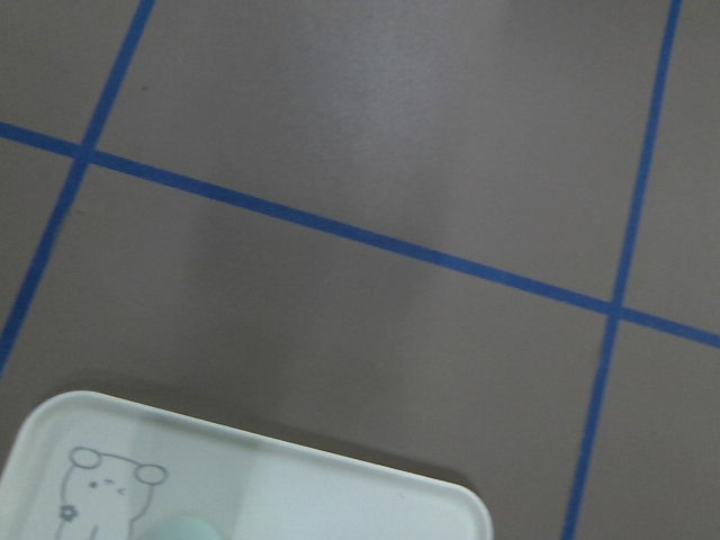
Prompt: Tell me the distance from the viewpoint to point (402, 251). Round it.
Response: It's about 0.39 meters away.

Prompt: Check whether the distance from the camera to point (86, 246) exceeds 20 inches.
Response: Nope

